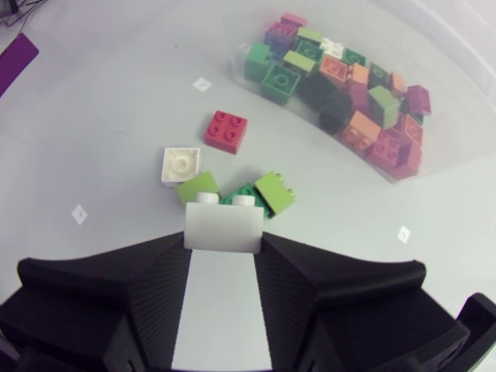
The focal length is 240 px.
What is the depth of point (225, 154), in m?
0.227
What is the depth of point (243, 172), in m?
0.221
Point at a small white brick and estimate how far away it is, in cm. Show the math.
Position in the image: (180, 163)
Opposite edges: (162, 167), (198, 167)
Size in pixels = 198 - 162 = 36 px
True size ≈ 3.2 cm
Distance from the camera = focal length * true size / size in pixels = 240 * 3.2 / 36 = 21.3 cm
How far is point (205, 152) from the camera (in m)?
0.228
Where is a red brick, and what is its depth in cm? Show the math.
Position in the image: (225, 130)
Opposite edges: (218, 148), (231, 114)
Size in pixels = sqrt((231 - 218)^2 + (148 - 114)^2) = 36 px
True size ≈ 3.5 cm
Distance from the camera = focal length * true size / size in pixels = 240 * 3.5 / 36 = 23.3 cm
